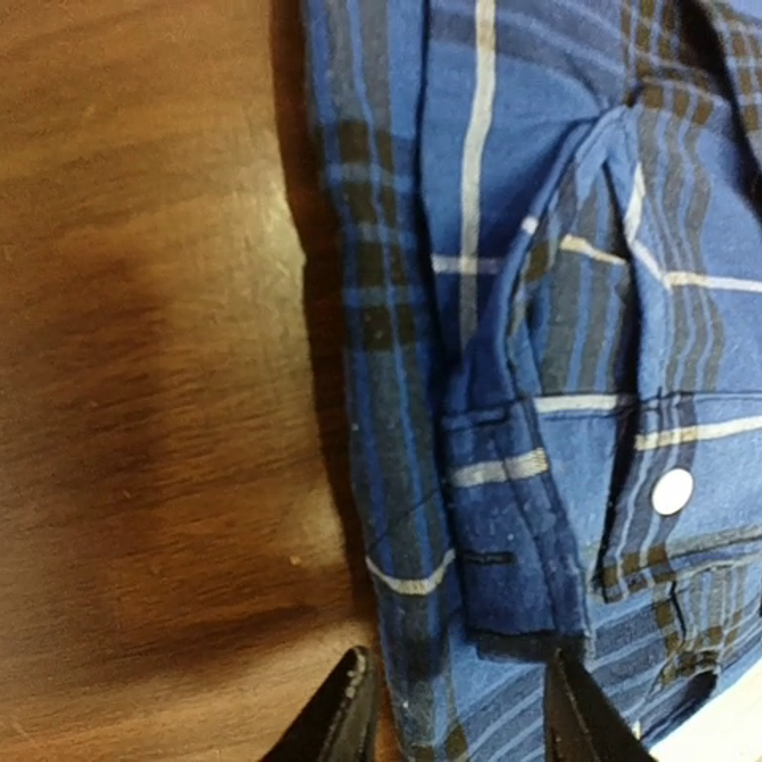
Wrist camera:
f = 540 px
Give me the in-plane correction for aiming the gripper at the white button at (672,492).
=> To point right at the white button at (672,492), I need to shift 2.2 inches right and 0.4 inches up.
Give me the in-plane correction for aiming the gripper at the shirt at (626,218).
=> To point right at the shirt at (626,218), I need to shift 1.4 inches right and 3.0 inches up.
what is distance of the white button at (672,492) to the camera
=> Seen from the camera, the white button at (672,492) lies at a depth of 5.2 inches.
How far in the gripper's pointing direction does the shirt at (626,218) lie beyond the fingertips?
=> Looking down the gripper's axis, the fingertips are behind the shirt at (626,218) by 2.1 inches.
